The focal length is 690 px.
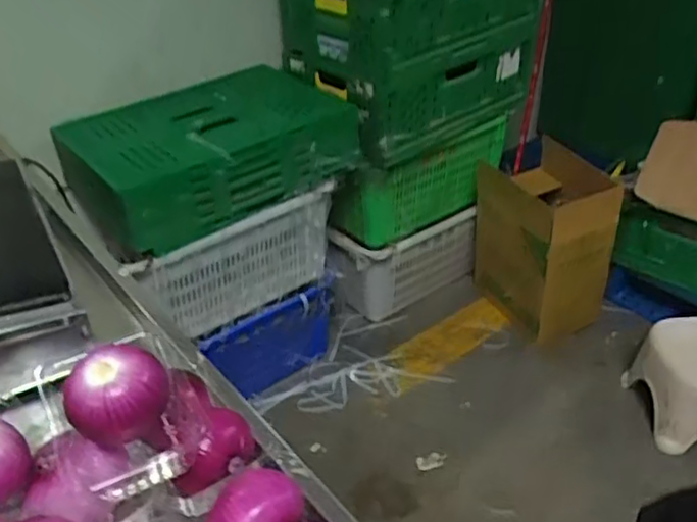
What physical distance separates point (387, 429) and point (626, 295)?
0.860 meters

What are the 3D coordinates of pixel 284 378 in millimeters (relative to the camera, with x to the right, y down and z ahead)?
(-173, 316, 1843)

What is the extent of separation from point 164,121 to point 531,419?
1.150m

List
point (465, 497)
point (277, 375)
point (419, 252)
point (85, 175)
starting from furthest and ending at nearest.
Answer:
point (419, 252), point (277, 375), point (465, 497), point (85, 175)

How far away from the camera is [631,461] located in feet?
5.538

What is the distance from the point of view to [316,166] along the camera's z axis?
1482mm

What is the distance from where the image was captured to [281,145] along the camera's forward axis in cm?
140.4

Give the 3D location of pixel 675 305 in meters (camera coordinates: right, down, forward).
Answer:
(0.989, 0.135, 2.082)

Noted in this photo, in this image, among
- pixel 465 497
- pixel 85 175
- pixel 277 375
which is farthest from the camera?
pixel 277 375

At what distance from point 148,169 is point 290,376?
761mm

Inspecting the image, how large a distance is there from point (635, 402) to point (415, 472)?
650 mm

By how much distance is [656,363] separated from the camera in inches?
66.12

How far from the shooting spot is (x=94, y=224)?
1590 millimetres

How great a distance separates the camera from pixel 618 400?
1889 millimetres

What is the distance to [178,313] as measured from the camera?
148.1 centimetres

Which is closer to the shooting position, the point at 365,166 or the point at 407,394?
the point at 365,166

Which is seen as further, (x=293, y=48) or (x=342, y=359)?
(x=342, y=359)

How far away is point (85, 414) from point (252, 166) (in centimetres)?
85.2

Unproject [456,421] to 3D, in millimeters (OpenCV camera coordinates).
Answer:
(279, 414, 1770)

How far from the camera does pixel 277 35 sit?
1669 millimetres

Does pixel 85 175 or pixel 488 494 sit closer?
pixel 85 175

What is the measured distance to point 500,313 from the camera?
6.904 feet

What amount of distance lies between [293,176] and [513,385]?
0.881 metres
